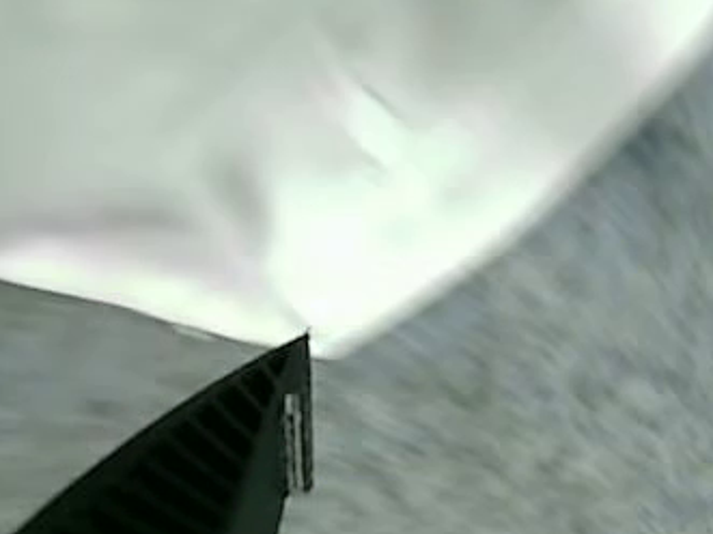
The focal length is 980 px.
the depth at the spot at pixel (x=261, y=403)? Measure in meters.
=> 0.118m
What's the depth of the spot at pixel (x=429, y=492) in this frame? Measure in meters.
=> 0.149m
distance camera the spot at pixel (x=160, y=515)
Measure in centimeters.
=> 9.7cm
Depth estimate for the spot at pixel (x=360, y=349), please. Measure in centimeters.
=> 13.9cm
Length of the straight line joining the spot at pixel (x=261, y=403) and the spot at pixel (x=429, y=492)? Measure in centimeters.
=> 4.2cm
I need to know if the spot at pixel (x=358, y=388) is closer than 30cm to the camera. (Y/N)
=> Y
